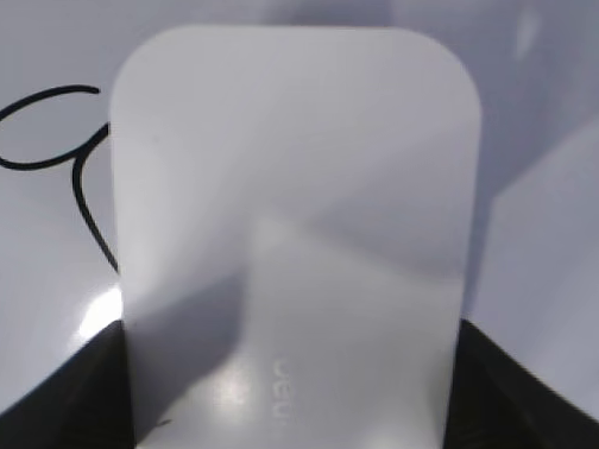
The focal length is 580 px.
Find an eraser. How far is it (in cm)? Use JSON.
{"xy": [289, 229], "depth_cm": 9.9}
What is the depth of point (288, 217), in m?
0.099
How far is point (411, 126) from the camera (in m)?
0.094
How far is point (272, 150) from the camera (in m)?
0.096
